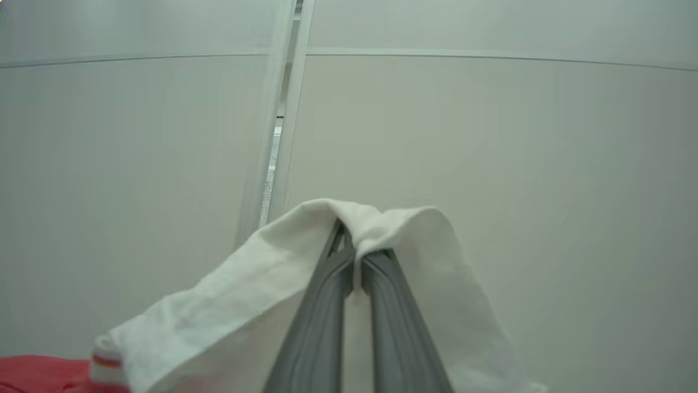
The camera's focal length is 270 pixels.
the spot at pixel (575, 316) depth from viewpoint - 43.7 centimeters
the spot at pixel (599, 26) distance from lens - 55.7 centimeters
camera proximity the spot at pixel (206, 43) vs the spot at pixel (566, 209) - the spot at pixel (566, 209)
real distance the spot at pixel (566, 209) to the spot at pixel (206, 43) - 87.9 centimeters
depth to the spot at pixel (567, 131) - 52.0 centimeters
